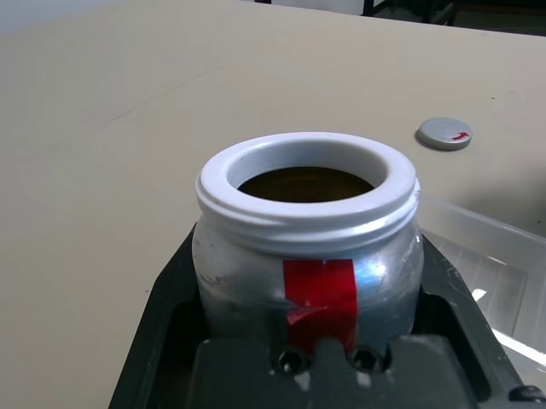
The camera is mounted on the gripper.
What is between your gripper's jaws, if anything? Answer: A silvery container with a white rim
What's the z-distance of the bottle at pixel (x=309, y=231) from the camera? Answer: 6.9 centimetres
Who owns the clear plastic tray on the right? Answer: Can't tell from the photo
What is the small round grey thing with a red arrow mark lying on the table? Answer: It looks like a cap
